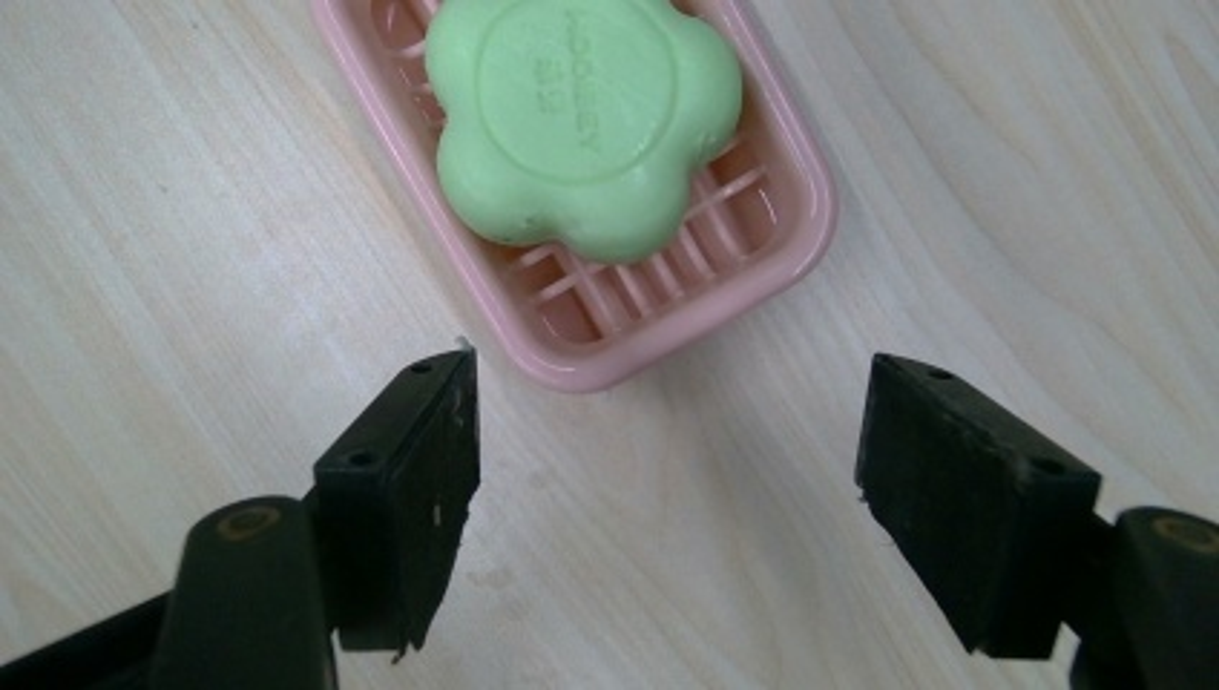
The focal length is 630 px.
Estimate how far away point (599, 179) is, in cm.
12.0
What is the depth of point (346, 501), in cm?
6.5
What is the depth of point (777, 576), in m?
0.177
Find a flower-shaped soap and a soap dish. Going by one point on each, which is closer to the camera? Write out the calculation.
Flower-shaped soap: pixel (585, 87), depth ≈ 11.9 cm
Soap dish: pixel (590, 320), depth ≈ 16.4 cm
Comparison: 11.9 < 16.4
Answer: flower-shaped soap
